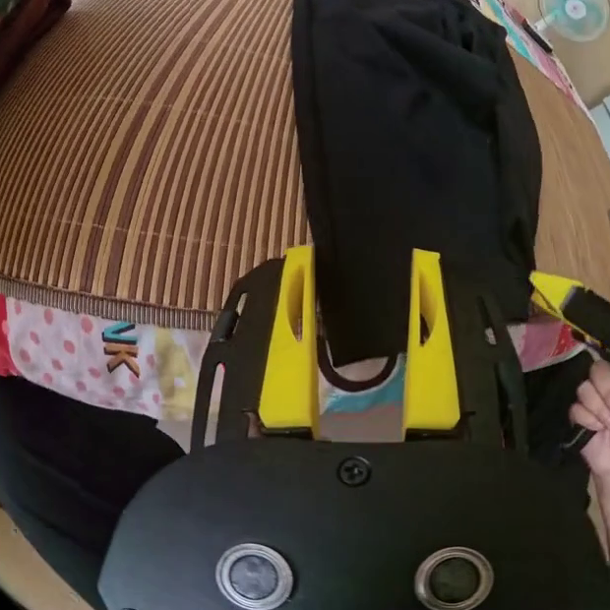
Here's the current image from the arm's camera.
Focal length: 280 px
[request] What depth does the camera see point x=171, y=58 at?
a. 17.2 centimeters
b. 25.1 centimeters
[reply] a. 17.2 centimeters
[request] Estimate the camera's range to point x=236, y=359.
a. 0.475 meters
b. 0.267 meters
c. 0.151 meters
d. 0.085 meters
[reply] d. 0.085 meters
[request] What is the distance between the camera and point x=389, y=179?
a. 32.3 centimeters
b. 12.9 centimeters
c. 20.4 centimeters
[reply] c. 20.4 centimeters
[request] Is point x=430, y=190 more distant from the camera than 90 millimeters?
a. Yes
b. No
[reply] a. Yes
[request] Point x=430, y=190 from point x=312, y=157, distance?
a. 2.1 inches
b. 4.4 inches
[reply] b. 4.4 inches
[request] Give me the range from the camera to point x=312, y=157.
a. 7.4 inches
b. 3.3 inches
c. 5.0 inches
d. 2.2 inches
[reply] a. 7.4 inches
